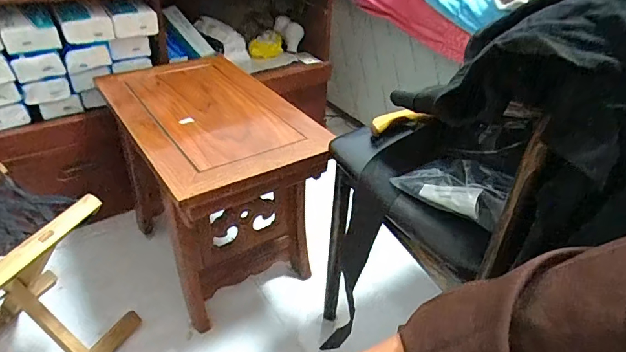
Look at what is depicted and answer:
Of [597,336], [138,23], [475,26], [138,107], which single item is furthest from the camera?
[475,26]

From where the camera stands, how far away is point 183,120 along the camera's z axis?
2.480ft

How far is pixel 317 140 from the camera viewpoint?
72.3cm

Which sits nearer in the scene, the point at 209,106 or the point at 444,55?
the point at 209,106

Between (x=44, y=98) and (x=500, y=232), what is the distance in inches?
35.63

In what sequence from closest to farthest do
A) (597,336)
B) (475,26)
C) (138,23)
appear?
(597,336) → (138,23) → (475,26)

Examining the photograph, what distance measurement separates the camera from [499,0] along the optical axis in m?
0.926

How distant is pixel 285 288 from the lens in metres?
0.962

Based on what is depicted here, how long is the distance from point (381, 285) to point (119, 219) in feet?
2.157

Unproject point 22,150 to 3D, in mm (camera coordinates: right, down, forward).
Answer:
(-622, -55, 907)

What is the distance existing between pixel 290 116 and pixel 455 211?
15.70 inches

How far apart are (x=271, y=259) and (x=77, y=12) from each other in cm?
62.3

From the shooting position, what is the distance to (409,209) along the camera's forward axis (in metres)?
0.528

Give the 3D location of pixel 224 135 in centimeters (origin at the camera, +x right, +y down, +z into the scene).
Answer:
(-15.2, -6.9, 73.0)

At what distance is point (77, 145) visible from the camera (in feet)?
3.094

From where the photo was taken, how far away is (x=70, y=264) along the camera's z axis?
954 millimetres

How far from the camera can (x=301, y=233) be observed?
3.044 feet

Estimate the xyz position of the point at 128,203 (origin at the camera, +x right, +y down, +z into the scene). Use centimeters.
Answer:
(-45.5, 6.8, 104.6)

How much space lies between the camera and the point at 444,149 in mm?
539

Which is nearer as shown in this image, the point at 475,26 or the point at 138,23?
the point at 138,23

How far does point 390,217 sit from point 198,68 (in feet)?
2.035

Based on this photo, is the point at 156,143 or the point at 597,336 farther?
the point at 156,143

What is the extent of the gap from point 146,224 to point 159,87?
35.7 cm
